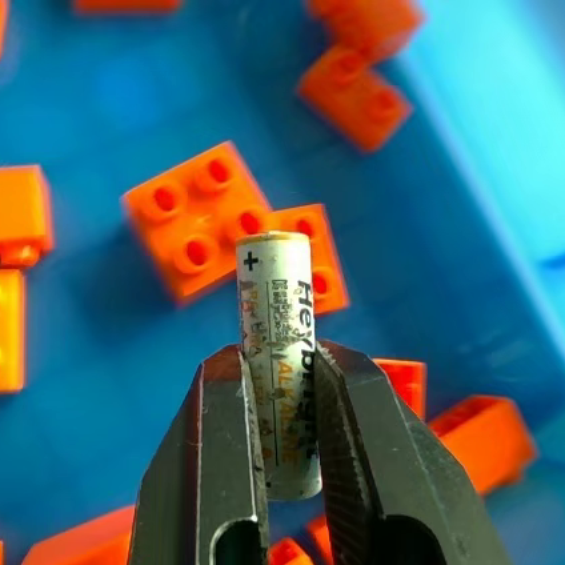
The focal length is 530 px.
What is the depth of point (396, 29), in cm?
15.5
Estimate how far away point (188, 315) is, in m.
0.143
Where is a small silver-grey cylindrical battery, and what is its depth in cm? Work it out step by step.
Pixel: (279, 360)
Endpoints: (271, 232), (289, 498)
Size in pixels = √((289 − 271)² + (498 − 232)²) = 267 px
Real size ≈ 4.8 cm
Distance from the camera = focal length × real size / size in pixels = 530 × 4.8 / 267 = 9.5 cm
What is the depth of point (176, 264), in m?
0.130
